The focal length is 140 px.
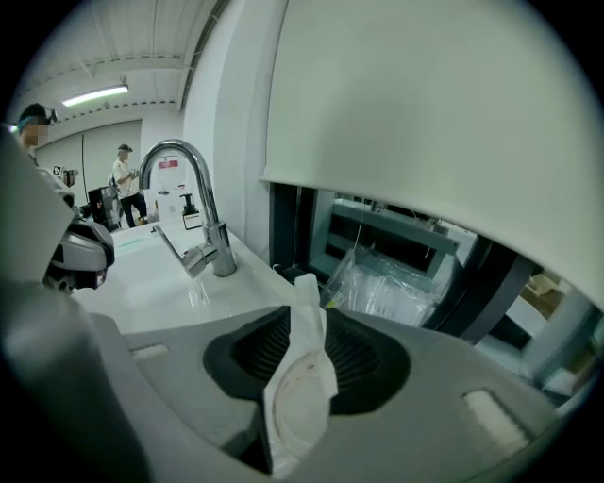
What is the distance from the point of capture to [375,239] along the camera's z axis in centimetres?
85.2

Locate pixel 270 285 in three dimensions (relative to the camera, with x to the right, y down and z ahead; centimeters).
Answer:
(-5.8, 7.9, 23.5)

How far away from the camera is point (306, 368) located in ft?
0.427

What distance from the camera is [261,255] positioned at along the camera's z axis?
68.3 cm

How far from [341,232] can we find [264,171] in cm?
69.3

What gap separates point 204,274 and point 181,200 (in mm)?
1232

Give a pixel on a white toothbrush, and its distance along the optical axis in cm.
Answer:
(307, 282), 12.0 cm

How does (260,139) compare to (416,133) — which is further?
(260,139)

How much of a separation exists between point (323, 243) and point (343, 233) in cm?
17.0

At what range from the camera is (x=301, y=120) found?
32.9 cm

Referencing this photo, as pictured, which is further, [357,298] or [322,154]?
[357,298]

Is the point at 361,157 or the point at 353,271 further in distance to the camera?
the point at 353,271

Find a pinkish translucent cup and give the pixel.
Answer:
(300, 405)

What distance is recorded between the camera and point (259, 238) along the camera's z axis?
641 millimetres

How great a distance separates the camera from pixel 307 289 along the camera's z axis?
4.77 inches

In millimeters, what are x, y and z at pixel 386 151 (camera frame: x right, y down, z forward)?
(154, -165, 221)

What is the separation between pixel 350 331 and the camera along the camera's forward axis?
3.29 inches

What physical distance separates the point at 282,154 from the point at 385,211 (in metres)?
0.720

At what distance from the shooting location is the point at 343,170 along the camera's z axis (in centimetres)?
29.3
